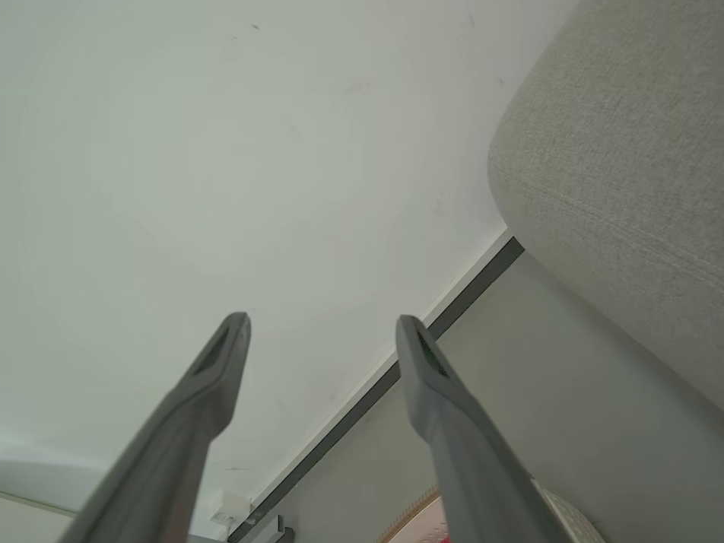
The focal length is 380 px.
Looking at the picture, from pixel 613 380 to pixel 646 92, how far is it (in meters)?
0.40

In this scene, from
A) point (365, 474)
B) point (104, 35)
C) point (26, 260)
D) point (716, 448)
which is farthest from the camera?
point (365, 474)

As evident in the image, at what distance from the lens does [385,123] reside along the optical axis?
0.61 meters

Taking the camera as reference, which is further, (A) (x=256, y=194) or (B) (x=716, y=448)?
(A) (x=256, y=194)

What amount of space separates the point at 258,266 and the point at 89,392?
0.51 meters

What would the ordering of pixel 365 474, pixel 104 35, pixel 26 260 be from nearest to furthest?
pixel 104 35 → pixel 26 260 → pixel 365 474

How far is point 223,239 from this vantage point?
25.44 inches

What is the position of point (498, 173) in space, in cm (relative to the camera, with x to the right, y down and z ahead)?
(13.2, -9.5, 38.5)

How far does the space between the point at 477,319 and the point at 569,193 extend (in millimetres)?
510

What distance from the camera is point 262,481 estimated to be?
3.202 feet

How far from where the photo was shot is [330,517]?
0.81 metres

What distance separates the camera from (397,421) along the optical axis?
0.80 metres

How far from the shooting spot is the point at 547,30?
0.58 m

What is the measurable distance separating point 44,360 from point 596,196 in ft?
3.12

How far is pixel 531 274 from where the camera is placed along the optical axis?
0.71 metres

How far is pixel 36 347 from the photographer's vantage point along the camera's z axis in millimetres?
677

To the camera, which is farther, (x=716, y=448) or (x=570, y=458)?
(x=570, y=458)

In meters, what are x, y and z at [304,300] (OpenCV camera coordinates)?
(-0.116, 0.056, 0.729)

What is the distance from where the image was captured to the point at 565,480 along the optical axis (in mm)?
489

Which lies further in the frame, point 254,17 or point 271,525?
point 271,525

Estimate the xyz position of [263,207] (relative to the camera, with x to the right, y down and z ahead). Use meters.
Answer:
(-0.170, -0.110, 0.633)

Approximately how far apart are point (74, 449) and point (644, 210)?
3.828 feet

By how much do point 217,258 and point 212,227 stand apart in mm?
61
